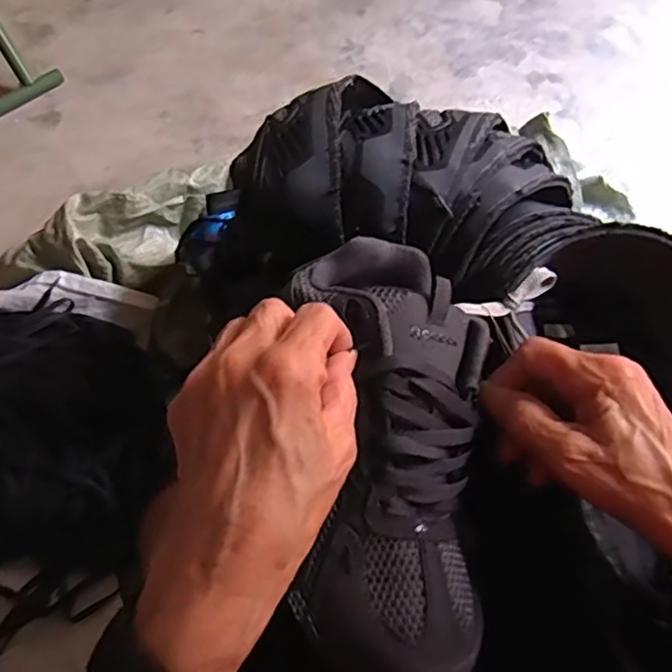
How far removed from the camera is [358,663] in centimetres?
28.7

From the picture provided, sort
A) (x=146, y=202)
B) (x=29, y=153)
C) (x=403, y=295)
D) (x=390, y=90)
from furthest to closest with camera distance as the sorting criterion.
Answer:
(x=390, y=90) → (x=29, y=153) → (x=146, y=202) → (x=403, y=295)

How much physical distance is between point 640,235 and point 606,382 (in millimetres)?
169

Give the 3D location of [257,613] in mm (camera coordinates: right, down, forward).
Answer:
(-29, 100, 222)

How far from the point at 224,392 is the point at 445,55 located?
99.7 centimetres

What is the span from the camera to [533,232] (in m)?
0.479

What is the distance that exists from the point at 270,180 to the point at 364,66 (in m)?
0.675

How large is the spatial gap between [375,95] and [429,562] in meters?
0.386

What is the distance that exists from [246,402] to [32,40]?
0.996 m

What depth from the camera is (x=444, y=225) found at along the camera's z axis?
0.468 metres

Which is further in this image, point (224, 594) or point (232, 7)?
point (232, 7)

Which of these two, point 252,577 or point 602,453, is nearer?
point 252,577

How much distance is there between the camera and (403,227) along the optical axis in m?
0.462

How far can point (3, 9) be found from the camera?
976mm

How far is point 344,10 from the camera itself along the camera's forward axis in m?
1.086

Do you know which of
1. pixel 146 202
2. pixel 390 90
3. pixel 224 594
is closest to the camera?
pixel 224 594

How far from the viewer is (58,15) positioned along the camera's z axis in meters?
0.982

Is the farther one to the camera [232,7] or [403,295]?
[232,7]

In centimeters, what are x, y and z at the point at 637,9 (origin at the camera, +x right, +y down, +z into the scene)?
(55.3, -60.2, 115.4)

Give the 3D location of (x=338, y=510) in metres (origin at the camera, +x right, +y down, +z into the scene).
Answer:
(0.001, 0.085, 0.303)

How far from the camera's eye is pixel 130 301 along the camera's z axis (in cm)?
75.8

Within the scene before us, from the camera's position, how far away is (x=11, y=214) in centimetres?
86.9

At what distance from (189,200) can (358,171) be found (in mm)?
398
